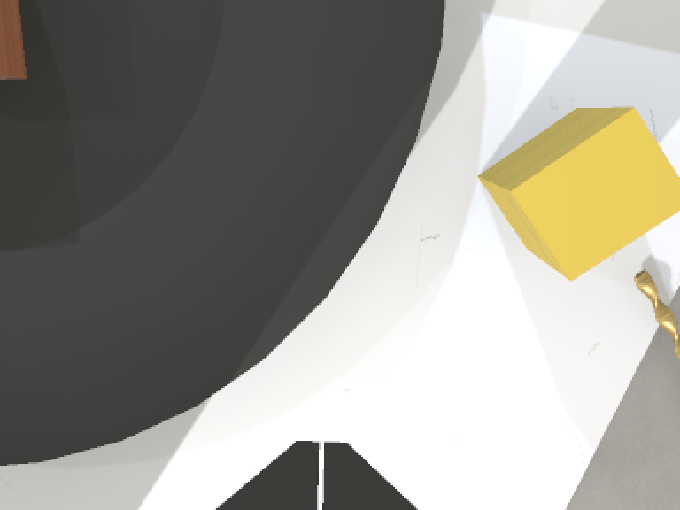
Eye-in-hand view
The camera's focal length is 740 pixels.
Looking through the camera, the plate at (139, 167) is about 0.180 m away.
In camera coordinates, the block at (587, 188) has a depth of 0.150 m.
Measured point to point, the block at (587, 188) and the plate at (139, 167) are 0.104 m apart.
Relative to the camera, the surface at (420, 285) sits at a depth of 0.190 m.
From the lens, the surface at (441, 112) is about 0.182 m away.
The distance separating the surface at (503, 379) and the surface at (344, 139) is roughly 0.077 m.
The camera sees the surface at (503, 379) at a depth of 0.195 m.
